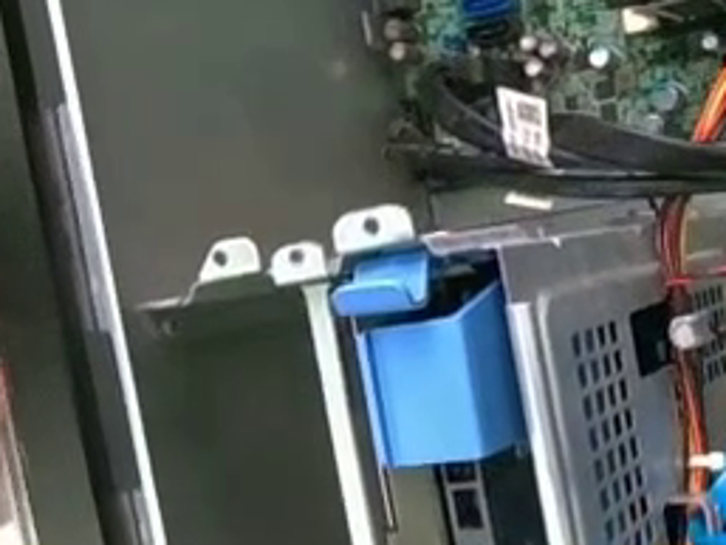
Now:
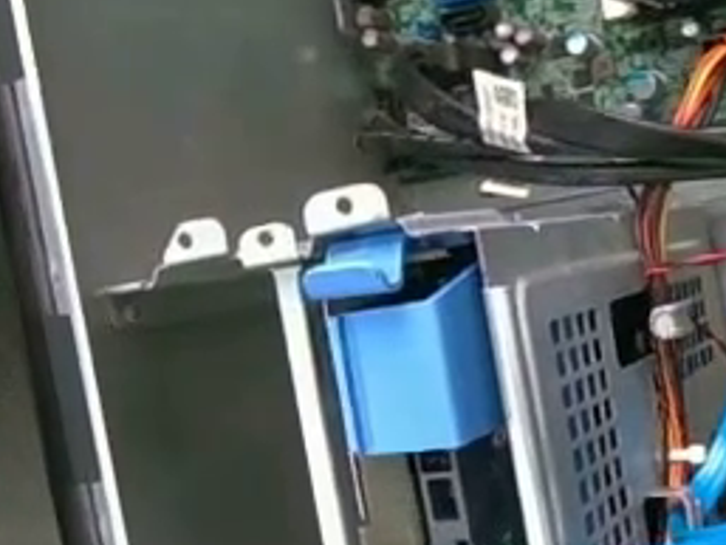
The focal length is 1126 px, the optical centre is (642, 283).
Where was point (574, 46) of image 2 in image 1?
[597, 59]
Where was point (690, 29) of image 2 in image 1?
[710, 42]
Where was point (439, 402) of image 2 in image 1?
[463, 414]
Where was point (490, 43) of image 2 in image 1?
[514, 56]
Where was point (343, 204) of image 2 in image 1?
[370, 225]
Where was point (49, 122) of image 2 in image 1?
[90, 145]
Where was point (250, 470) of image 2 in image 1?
[283, 476]
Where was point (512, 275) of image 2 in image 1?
[534, 290]
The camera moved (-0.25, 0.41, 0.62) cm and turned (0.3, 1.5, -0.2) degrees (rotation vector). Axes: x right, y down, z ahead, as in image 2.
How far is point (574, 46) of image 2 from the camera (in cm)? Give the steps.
Match in image 1: (597, 59)
Lens distortion: small
With the camera's turn undone = (597, 59) rotated by (-0.3, -1.5, 0.2) degrees = (568, 65)
Shift in y = 65 − 46 = 19 px
Pixels from centre = 65 − 283 = -218 px
Depth = (focal length × move down − pixels from centre × move ahead) ÷ shift = (1126 × 0.41 − (-218) × 0.62) ÷ 19 = (461.66 − (-135.16)) ÷ 19 = 596.82 ÷ 19 = 31.4 cm
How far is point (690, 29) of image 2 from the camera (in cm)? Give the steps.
Match in image 1: (710, 42)
Lens distortion: small
With the camera's turn undone = (710, 42) rotated by (-0.3, -1.5, 0.2) degrees = (681, 49)
Shift in y = 49 − 29 = 20 px
Pixels from centre = 49 − 283 = -234 px
Depth = (focal length × move down − pixels from centre × move ahead) ÷ shift = (1126 × 0.41 − (-234) × 0.62) ÷ 20 = (461.66 − (-145.08)) ÷ 20 = 606.74 ÷ 20 = 30.3 cm
